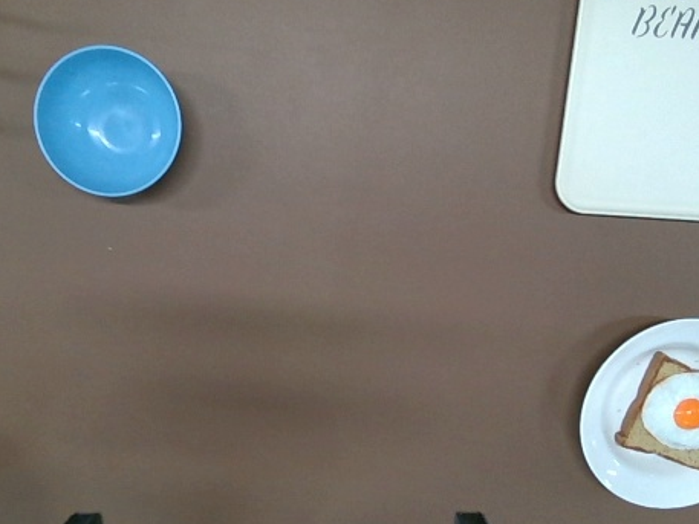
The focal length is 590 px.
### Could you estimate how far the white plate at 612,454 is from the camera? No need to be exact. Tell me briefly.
Close to 0.67 meters.

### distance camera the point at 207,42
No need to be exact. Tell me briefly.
0.59 meters.

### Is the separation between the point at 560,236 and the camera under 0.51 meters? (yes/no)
no

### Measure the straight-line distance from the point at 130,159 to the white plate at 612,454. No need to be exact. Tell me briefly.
Just about 0.61 meters.

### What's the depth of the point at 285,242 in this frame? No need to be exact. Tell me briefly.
Approximately 0.62 meters.

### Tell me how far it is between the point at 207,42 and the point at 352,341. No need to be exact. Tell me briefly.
Roughly 0.34 meters in a straight line.

